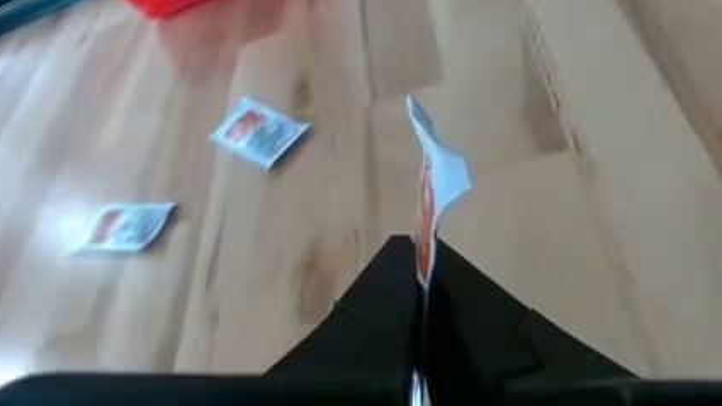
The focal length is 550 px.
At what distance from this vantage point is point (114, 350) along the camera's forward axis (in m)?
0.26

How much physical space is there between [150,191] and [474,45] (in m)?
0.21

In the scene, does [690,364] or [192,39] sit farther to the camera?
[192,39]

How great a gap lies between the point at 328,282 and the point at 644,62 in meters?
0.17

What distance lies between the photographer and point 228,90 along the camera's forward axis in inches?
14.45

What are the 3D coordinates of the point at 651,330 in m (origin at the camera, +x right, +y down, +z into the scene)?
(0.092, 0.040, 0.173)

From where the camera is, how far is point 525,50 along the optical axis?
0.918 ft

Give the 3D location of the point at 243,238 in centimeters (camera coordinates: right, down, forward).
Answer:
(-5.8, 1.7, 27.5)

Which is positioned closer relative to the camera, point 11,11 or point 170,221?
point 170,221

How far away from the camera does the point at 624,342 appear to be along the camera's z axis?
0.17 meters

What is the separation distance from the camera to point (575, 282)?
192 mm

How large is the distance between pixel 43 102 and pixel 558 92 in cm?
42.8

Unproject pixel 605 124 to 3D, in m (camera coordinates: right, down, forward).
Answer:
(0.104, -0.033, 0.229)

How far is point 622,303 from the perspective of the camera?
18.2cm

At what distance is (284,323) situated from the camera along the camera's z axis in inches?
9.20

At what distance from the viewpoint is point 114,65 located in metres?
0.46

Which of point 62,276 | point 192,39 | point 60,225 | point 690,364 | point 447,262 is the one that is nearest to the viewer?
point 447,262

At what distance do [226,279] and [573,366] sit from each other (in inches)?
8.67

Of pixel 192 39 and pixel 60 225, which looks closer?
pixel 60 225

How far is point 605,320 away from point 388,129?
14.4 centimetres

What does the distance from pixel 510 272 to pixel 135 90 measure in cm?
33.1

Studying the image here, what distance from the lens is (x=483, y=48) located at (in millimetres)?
293

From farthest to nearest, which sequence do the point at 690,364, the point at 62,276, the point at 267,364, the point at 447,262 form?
the point at 62,276 → the point at 267,364 → the point at 690,364 → the point at 447,262
